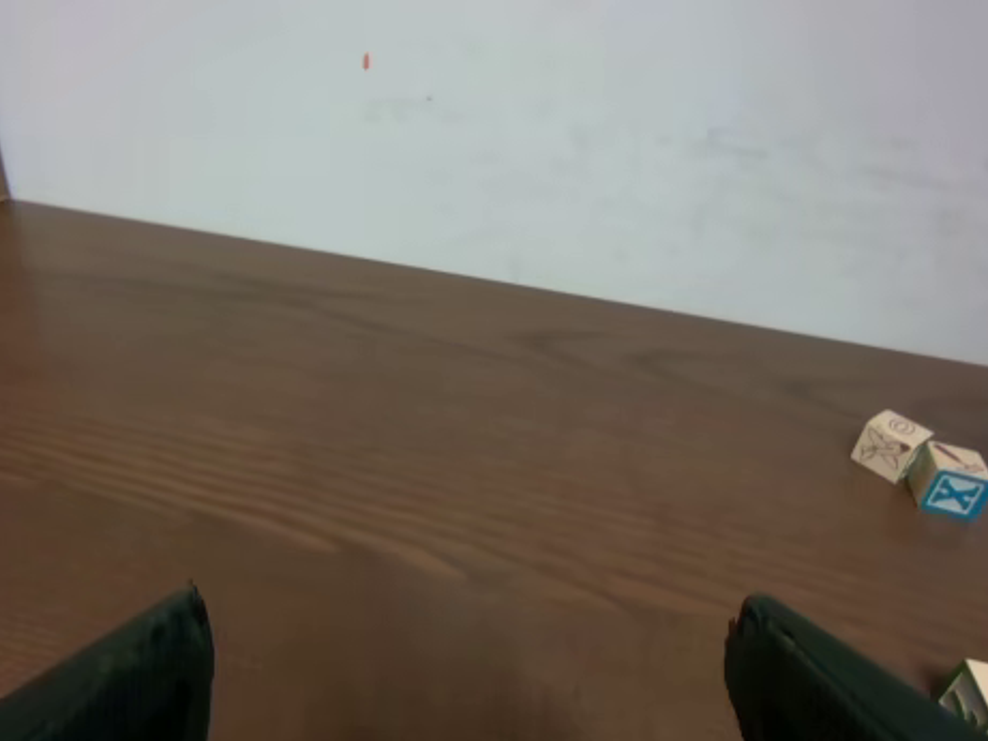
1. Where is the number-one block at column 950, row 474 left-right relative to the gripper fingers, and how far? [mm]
right: 272
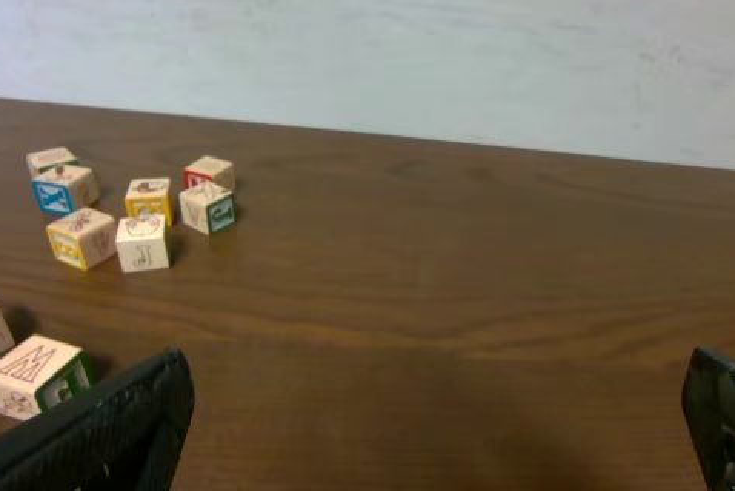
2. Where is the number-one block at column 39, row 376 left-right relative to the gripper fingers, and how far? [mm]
left: 191
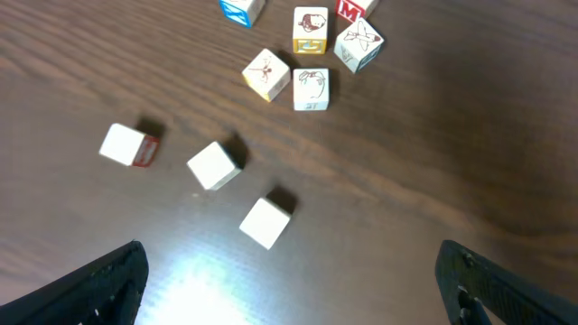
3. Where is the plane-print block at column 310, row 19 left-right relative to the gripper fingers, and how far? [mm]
right: 20
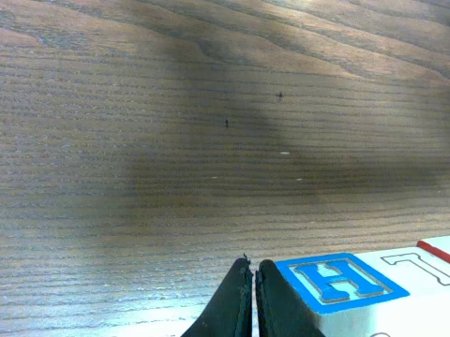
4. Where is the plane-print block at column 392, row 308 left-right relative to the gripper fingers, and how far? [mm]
right: 38
